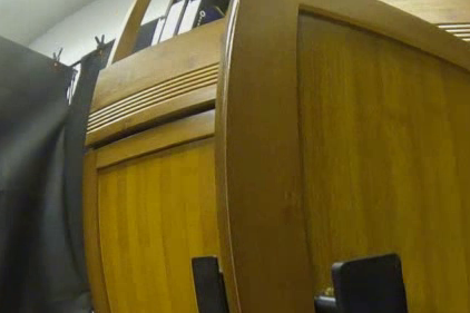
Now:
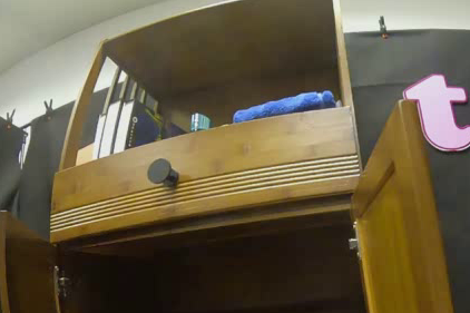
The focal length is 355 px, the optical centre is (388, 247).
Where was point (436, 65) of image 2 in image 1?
out of view
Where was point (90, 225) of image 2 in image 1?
[137, 115]
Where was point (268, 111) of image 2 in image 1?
out of view
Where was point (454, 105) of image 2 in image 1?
out of view
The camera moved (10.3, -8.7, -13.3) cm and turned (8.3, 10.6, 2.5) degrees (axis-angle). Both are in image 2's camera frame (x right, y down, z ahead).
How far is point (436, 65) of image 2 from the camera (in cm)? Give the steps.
Same point in image 1: out of view, so can't triangulate
Estimated depth ≈ 107.0 cm
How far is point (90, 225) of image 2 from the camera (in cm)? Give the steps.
Same point in image 1: (137, 115)
Lens distortion: too large to triangulate
Estimated depth ≈ 43.3 cm
